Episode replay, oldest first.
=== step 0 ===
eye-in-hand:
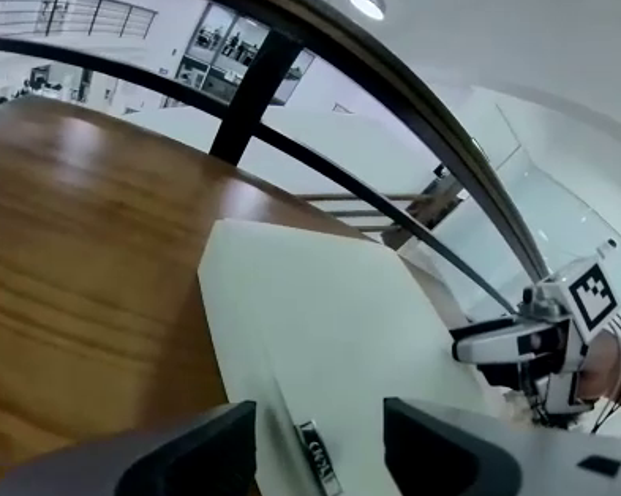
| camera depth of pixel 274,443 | 9 centimetres. |
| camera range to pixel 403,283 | 26 centimetres. |
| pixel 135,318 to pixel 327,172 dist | 43 centimetres. |
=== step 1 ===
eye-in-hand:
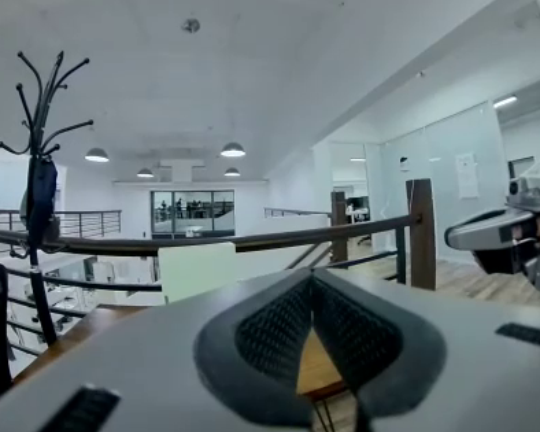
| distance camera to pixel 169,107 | 422 centimetres. |
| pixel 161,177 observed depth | 661 centimetres. |
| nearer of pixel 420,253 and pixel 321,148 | Pixel 420,253. |
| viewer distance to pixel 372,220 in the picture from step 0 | 235 centimetres. |
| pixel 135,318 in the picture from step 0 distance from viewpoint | 14 centimetres. |
